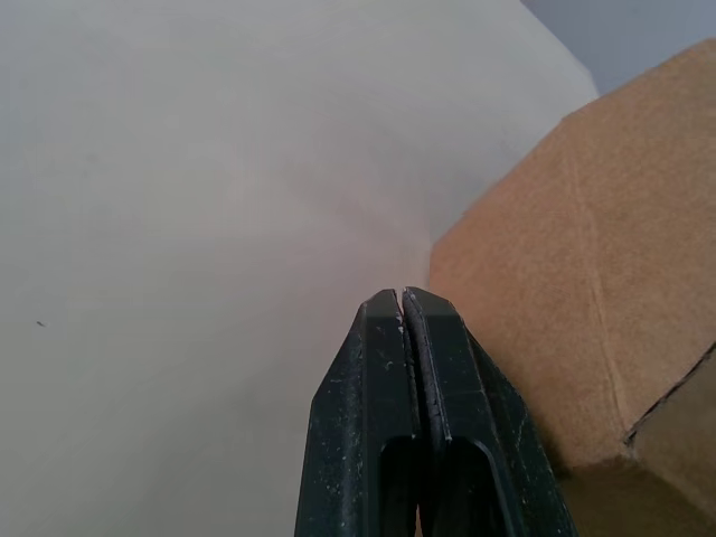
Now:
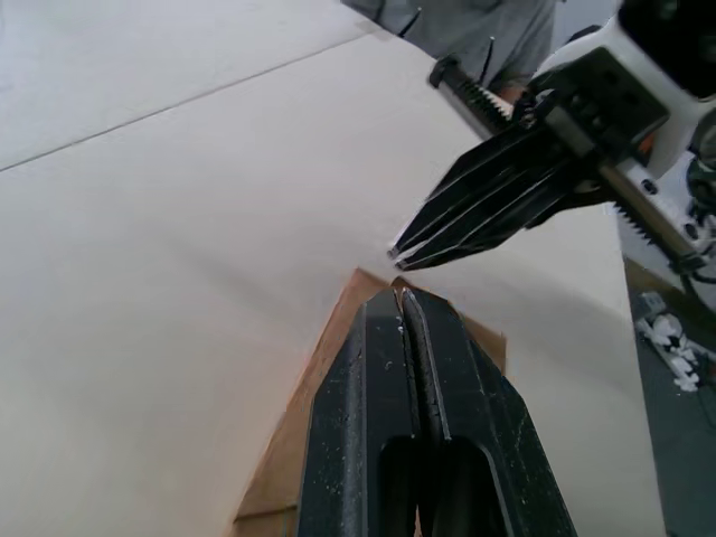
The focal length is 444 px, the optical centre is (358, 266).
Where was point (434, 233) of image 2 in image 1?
moved
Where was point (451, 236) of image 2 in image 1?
moved
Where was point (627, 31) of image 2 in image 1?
out of view
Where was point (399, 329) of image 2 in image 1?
on the gripper
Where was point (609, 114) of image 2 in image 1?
out of view
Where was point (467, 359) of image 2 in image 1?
on the gripper
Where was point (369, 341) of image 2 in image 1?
on the gripper
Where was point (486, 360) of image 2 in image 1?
on the gripper
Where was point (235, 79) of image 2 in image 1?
out of view
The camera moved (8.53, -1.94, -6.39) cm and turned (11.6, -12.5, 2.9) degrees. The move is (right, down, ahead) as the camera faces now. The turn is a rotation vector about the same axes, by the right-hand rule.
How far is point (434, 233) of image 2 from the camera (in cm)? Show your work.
In image 1: it moved, so can't triangulate
Estimated depth ≈ 13.2 cm
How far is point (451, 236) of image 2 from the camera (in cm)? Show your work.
In image 1: it moved, so can't triangulate
Estimated depth ≈ 13.2 cm
